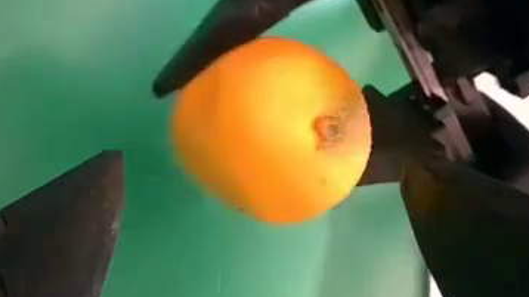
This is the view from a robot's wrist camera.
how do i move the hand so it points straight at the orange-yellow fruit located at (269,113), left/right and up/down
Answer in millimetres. Just 1 millimetre left and 10 millimetres up.
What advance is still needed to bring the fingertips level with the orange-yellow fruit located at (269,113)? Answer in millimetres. Looks like 13 millimetres.
